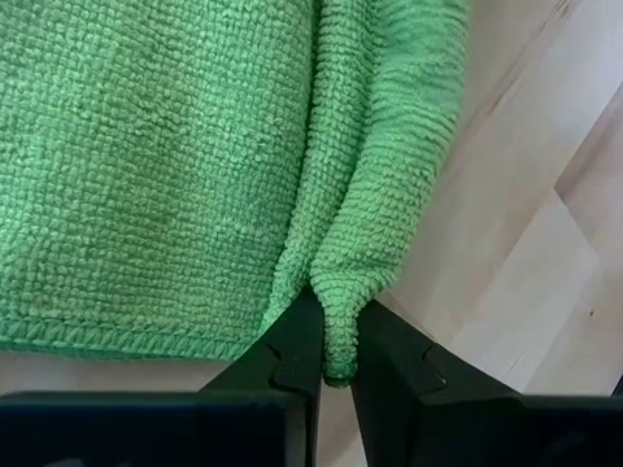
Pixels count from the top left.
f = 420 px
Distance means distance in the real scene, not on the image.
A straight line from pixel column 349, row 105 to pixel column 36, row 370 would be 10 cm long.
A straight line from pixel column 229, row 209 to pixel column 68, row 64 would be 4 cm long.
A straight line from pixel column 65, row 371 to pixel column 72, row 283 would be 2 cm long.
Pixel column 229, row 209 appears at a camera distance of 10 cm.
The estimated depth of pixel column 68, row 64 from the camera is 8 cm.
